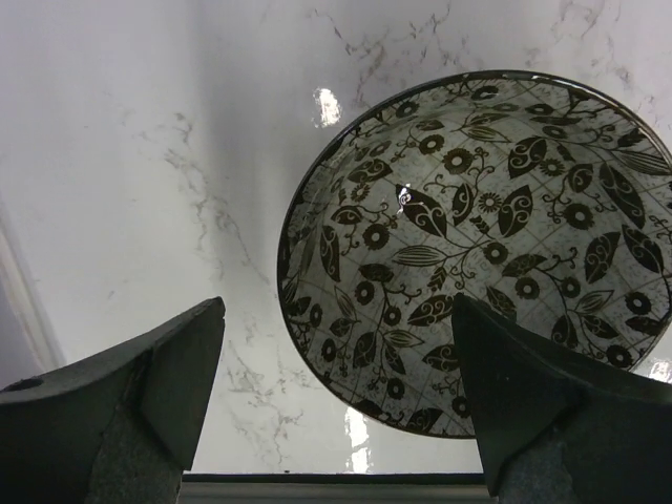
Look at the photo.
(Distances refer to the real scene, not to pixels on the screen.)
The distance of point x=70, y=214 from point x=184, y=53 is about 89 mm.
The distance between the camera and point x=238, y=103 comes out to 159 mm.
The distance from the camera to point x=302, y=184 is 111 mm.
